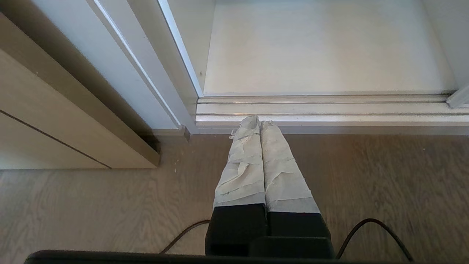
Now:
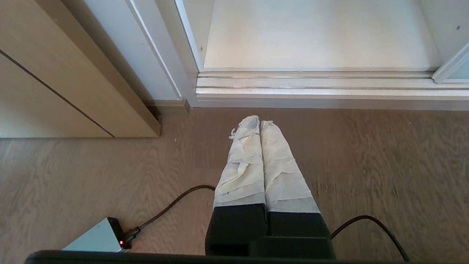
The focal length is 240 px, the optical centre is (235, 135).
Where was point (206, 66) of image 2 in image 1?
[206, 92]
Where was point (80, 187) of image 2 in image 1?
[76, 223]
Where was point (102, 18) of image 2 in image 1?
[92, 57]
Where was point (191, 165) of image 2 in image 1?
[192, 198]
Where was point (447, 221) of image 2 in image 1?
out of view
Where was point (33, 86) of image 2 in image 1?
[21, 129]
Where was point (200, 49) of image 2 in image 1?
[200, 74]
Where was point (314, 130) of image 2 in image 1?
[321, 159]
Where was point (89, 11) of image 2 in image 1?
[78, 51]
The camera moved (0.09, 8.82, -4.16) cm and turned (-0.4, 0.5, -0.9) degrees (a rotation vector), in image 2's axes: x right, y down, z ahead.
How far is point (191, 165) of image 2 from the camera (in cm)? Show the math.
Match in image 1: (192, 198)
Lens distortion: small
With the camera's turn undone = (192, 198) rotated by (0.4, -0.5, 0.9) degrees = (189, 196)
Disparity in y = 196 − 165 = 31 px
Pixels from centre = 196 − 135 = 61 px
Depth = (focal length × move down − pixels from centre × move ahead) ÷ disparity = (240 × 8.82 − 61 × (-4.16)) ÷ 31 = (2116.8 − (-253.76)) ÷ 31 = 2370.56 ÷ 31 = 76.5 cm
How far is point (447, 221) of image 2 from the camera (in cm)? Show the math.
Match in image 1: out of view, so can't triangulate
Estimated depth ≈ 64.5 cm
